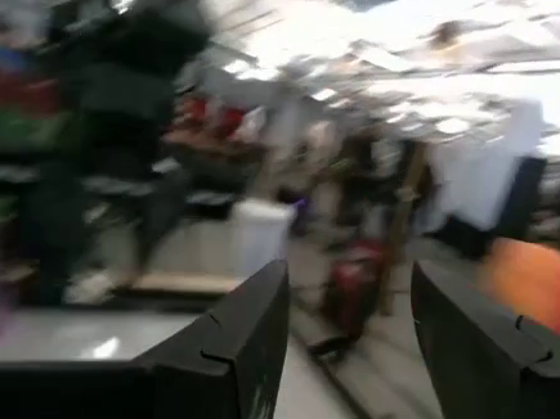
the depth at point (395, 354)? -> 2.72 m
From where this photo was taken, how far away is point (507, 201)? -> 4.44 m
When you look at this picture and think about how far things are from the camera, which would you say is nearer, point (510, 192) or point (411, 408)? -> point (411, 408)
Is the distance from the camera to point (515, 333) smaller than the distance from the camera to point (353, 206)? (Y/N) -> Y
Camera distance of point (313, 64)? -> 4.96 m
